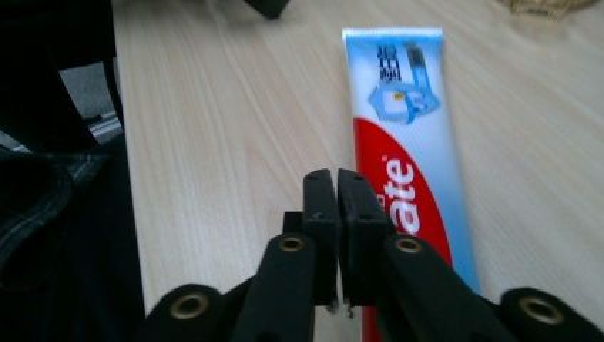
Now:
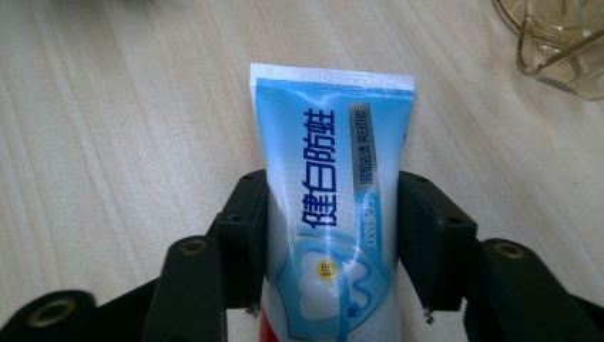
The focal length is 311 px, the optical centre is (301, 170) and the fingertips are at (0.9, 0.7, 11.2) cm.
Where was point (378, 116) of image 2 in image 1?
[421, 42]
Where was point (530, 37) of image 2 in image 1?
[519, 2]
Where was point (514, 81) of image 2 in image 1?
[514, 27]
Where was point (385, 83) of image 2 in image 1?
[423, 32]
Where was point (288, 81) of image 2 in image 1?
[366, 35]
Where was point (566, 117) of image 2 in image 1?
[556, 42]
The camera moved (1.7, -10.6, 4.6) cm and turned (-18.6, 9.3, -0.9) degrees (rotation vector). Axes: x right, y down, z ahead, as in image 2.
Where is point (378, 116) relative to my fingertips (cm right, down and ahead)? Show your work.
Same point in image 1: (421, 42)
Lens distortion: small
Corrected for the turn = (421, 42) rotated by (18.6, -9.3, 0.9) degrees = (388, -86)
Parallax in y = -86 − 116 = -202 px
Pixels from centre = -86 − 170 = -256 px
Depth = (focal length × move down − pixels from centre × move ahead) / parallax = (311 × (-10.6) − (-256) × 4.6) / (-202) = (-3296.6 − (-1177.6)) / (-202) = -2119 / (-202) = 10.5 cm
Right of the camera = (x − centre x) × depth / focal length = (378 − 301) × 10.5 / 311 = 2.6 cm
Down from the camera = (y − centre y) × depth / focal length = (116 − 170) × 10.5 / 311 = -1.8 cm
From the fingertips = (right, down, depth) − fingertips = (2.6, -1.8, 10.5) − (0.9, 0.7, 11.2) = (1.7, -2.5, -0.7) cm
Between the fingers? no
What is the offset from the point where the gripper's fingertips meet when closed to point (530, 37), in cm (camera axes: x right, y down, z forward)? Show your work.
Same point in image 1: (519, 2)
Lens distortion: small
Corrected for the turn = (519, 2) rotated by (18.6, -9.3, 0.9) degrees = (499, -127)
Parallax in y = -127 − 37 = -164 px
Pixels from centre = -127 − 170 = -297 px
Depth = (focal length × move down − pixels from centre × move ahead) / parallax = (311 × (-10.6) − (-297) × 4.6) / (-164) = (-3296.6 − (-1366.2)) / (-164) = -1930.4 / (-164) = 11.8 cm
Right of the camera = (x − centre x) × depth / focal length = (530 − 301) × 11.8 / 311 = 8.7 cm
Down from the camera = (y − centre y) × depth / focal length = (37 − 170) × 11.8 / 311 = -5.0 cm
From the fingertips = (right, down, depth) − fingertips = (8.7, -5.0, 11.8) − (0.9, 0.7, 11.2) = (7.8, -5.7, 0.6) cm
Between the fingers? no
